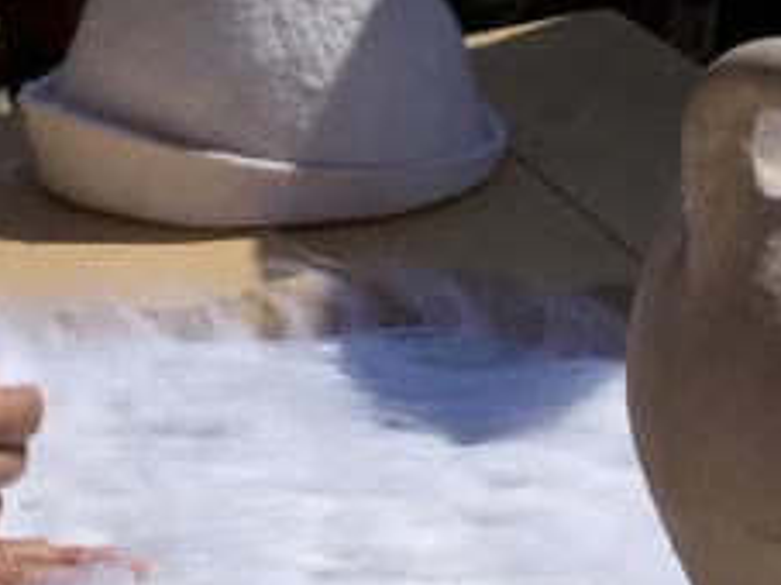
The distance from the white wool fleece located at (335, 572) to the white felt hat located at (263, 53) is 0.45 m.
